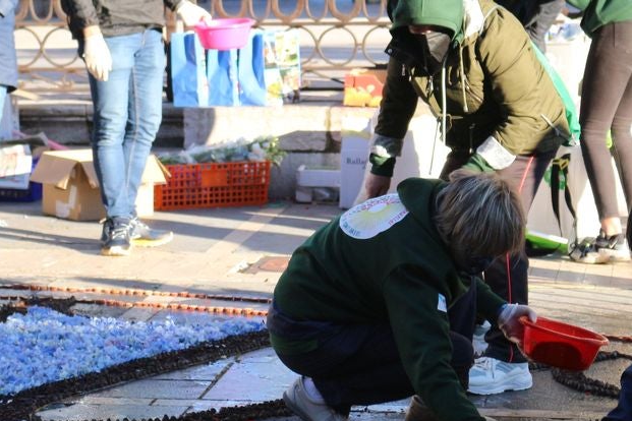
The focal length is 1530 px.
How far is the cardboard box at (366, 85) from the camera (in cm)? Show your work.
Edge pixels: (343, 87), (383, 87)
Actual size ≈ 25.7 cm
Apparent size = 383 - 343 = 40 px
Depth = focal length * actual size / apparent size = 1530 * 25.7 / 40 = 983.0 cm
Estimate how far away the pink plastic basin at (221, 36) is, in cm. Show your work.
Edge pixels: (194, 30), (253, 28)
Actual size ≈ 35.3 cm
Apparent size = sqrt((253 - 194)^2 + (30 - 28)^2) = 59 px
Depth = focal length * actual size / apparent size = 1530 * 35.3 / 59 = 915.4 cm
